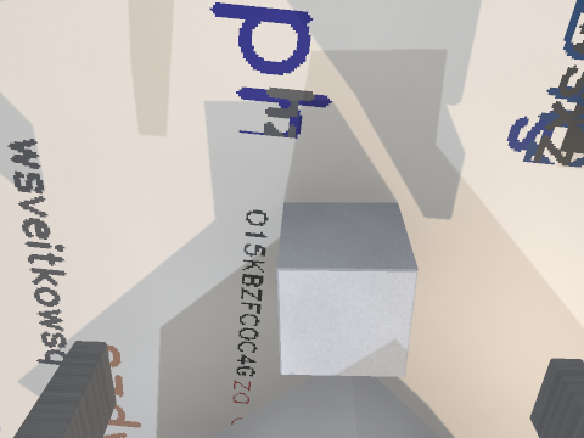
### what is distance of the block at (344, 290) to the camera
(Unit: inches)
4.6in

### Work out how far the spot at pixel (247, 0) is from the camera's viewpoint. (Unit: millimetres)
118mm

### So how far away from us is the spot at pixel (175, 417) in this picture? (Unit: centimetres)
18.4cm

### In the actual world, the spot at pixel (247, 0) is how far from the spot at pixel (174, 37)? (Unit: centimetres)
1.9cm

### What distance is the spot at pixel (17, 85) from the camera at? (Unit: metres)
0.129m

